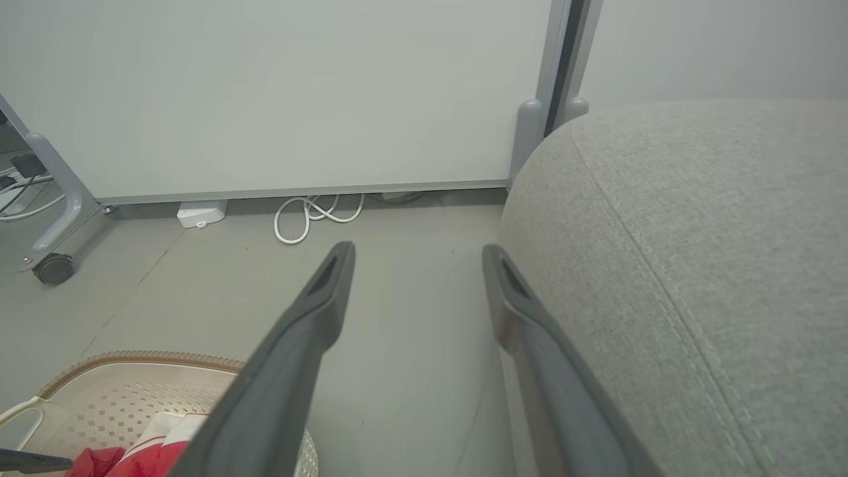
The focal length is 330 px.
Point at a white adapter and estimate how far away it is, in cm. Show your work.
Location: (200, 212)
Opposite edges: (176, 215), (224, 213)
Size in the image = √((224 − 176)² + (215 − 213)²) = 48 px
Real size ≈ 10.3 cm
Depth = focal length × real size ÷ size in the image = 330 × 10.3 ÷ 48 = 70.8 cm
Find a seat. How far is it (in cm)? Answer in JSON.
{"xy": [696, 232], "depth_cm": 15.7}
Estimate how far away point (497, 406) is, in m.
0.428
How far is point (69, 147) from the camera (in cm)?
61.9
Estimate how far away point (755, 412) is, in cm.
10.4
